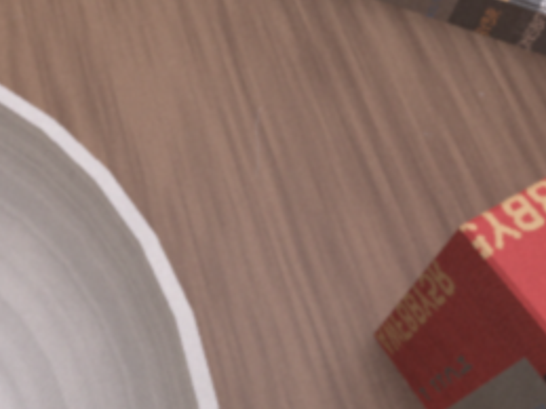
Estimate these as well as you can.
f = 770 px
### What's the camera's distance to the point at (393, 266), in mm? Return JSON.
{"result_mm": 197}

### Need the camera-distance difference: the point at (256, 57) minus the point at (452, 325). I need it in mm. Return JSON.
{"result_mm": 69}

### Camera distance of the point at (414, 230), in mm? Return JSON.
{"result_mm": 202}

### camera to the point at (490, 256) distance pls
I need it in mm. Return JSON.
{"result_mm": 133}

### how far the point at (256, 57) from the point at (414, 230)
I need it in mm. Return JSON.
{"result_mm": 66}

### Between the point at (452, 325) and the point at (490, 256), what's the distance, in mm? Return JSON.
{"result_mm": 25}

